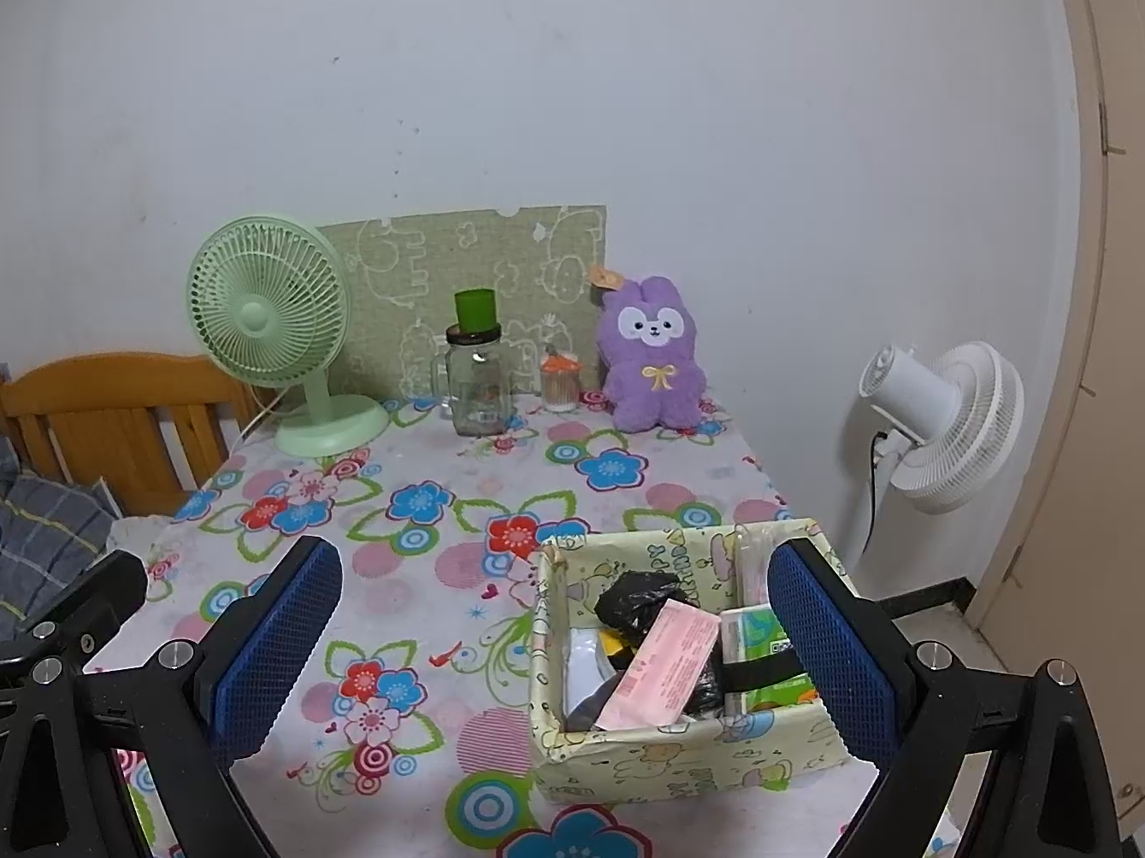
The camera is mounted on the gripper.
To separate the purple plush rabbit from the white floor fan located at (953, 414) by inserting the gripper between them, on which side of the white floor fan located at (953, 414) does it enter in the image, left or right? left
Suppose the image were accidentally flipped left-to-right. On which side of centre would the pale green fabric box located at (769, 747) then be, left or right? left
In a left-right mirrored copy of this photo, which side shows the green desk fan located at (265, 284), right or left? right
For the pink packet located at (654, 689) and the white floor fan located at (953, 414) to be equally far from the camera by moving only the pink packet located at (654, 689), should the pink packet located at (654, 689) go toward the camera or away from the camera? away from the camera
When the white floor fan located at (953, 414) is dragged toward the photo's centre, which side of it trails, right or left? right
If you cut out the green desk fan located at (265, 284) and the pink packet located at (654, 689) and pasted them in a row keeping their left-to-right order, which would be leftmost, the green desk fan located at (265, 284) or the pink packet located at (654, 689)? the green desk fan
